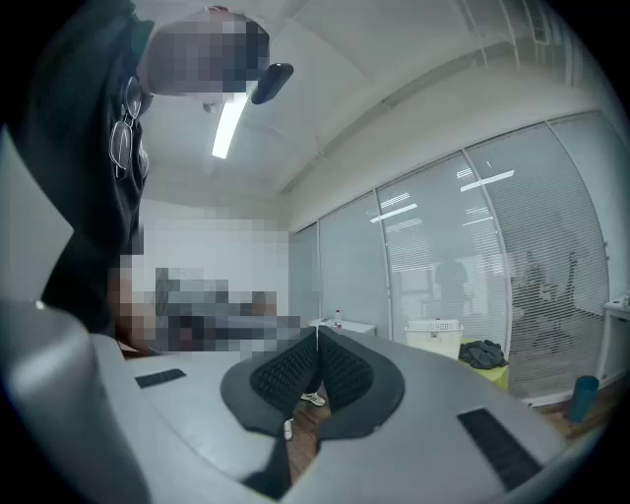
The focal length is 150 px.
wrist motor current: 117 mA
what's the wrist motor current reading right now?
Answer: 117 mA
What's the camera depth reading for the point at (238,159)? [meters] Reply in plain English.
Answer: Maybe 2.28m.
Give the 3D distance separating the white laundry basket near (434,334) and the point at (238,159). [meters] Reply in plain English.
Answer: It comes to 3.40m.
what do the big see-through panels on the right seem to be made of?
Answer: glass
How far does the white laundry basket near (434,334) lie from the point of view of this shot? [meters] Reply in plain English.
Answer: The white laundry basket near (434,334) sits about 0.64m away.
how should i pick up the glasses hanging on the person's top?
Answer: gently by the frame, not the lenses
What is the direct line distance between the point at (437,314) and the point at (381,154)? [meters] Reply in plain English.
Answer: It comes to 1.95m.
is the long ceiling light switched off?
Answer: no, it's on
